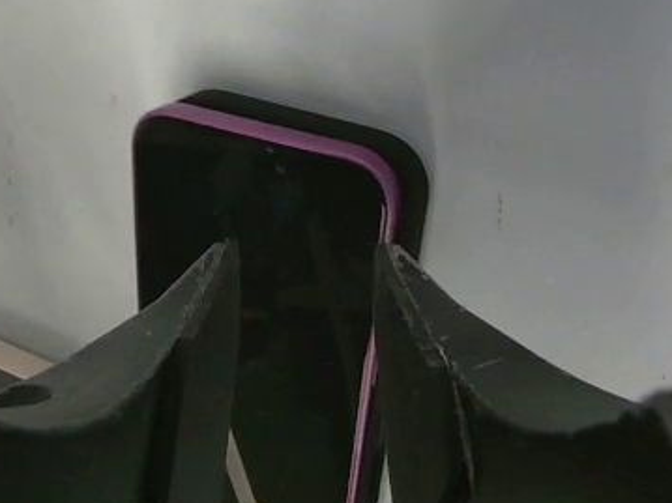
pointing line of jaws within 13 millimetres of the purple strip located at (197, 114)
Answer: no
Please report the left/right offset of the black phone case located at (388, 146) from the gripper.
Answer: Just about 19 millimetres right.
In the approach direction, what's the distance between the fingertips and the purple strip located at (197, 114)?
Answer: Close to 42 millimetres.
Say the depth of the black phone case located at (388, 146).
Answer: Somewhere near 169 millimetres.
